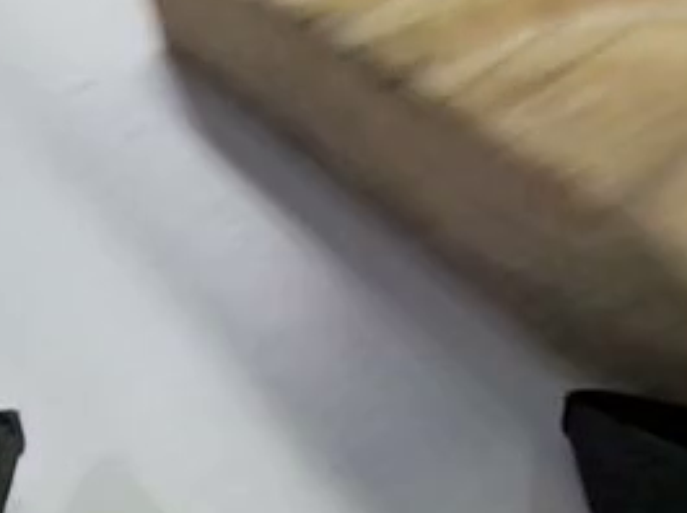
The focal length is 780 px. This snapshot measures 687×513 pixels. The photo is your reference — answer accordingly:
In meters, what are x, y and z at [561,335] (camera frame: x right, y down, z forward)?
(0.029, 0.011, 0.111)

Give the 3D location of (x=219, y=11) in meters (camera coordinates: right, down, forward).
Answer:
(-0.024, -0.045, 0.156)

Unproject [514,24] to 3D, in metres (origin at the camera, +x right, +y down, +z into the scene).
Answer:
(0.023, -0.031, 0.119)

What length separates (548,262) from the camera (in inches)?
4.18

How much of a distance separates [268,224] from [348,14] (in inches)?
1.38

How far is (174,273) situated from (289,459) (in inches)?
1.71

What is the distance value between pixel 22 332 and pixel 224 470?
47mm

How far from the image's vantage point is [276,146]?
0.158 m

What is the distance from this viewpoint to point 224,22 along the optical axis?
15.6cm

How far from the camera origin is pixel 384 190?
134 millimetres

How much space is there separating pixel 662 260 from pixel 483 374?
3.2 centimetres

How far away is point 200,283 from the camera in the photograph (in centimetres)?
13.1

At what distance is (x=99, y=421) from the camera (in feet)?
0.365

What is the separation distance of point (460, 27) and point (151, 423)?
0.234 feet

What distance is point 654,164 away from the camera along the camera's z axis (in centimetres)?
9.5

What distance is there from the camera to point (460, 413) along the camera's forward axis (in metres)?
0.109

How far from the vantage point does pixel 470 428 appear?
107 millimetres

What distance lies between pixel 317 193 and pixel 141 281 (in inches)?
1.41
